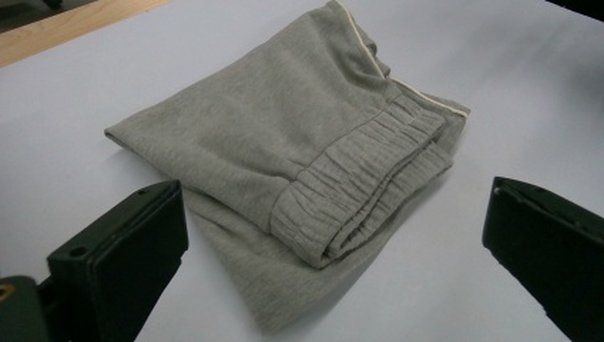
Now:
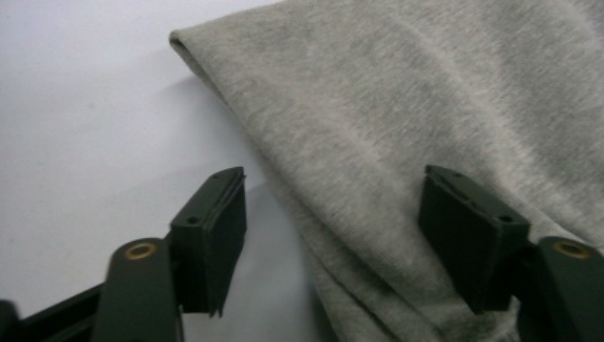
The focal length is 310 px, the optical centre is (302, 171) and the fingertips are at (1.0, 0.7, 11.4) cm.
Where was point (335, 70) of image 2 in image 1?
[192, 125]
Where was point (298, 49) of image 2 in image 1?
[172, 121]
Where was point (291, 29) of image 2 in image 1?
[166, 113]
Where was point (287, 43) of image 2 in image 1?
[165, 120]
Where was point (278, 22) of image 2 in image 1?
[158, 111]
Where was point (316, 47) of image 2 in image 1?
[182, 118]
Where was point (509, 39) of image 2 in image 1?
[276, 90]
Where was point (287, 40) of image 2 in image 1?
[165, 119]
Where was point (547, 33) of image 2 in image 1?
[288, 84]
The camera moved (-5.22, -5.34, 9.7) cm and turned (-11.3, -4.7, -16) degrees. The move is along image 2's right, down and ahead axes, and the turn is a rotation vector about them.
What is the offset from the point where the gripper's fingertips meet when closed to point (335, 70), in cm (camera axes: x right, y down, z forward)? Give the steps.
Same point in image 1: (192, 125)
Lens distortion: small
With the camera's turn undone = (192, 125) rotated by (11.3, 4.7, 16) degrees = (240, 36)
Shift in x = 240 - 335 = -95 px
Pixels from centre = 240 - 302 = -62 px
Depth = (focal length * move right - pixels from centre * move ahead) / shift = (310 * (-5.22) - (-62) * 9.7) / (-95) = (-1618.2 - (-601.4)) / (-95) = -1016.8 / (-95) = 10.7 cm
Right of the camera = (x - centre x) * depth / focal length = (335 - 302) * 10.7 / 310 = 1.1 cm
Down from the camera = (y - centre y) * depth / focal length = (70 - 171) * 10.7 / 310 = -3.5 cm
From the fingertips = (right, down, depth) - fingertips = (1.1, -3.5, 10.7) - (1.0, 0.7, 11.4) = (0.1, -4.2, -0.7) cm
Between the fingers? no
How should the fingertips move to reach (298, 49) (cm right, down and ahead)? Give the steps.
Same point in image 1: (172, 121)
Lens distortion: small
With the camera's turn undone = (172, 121) rotated by (11.3, 4.7, 16) degrees = (221, 26)
Shift in x = 221 - 298 = -77 px
Pixels from centre = 221 - 302 = -81 px
Depth = (focal length * move right - pixels from centre * move ahead) / shift = (310 * (-5.22) - (-81) * 9.7) / (-77) = (-1618.2 - (-785.7)) / (-77) = -832.5 / (-77) = 10.8 cm
Right of the camera = (x - centre x) * depth / focal length = (298 - 302) * 10.8 / 310 = -0.1 cm
Down from the camera = (y - centre y) * depth / focal length = (49 - 171) * 10.8 / 310 = -4.3 cm
From the fingertips = (right, down, depth) - fingertips = (-0.1, -4.3, 10.8) - (1.0, 0.7, 11.4) = (-1.1, -5.0, -0.6) cm
Between the fingers? no
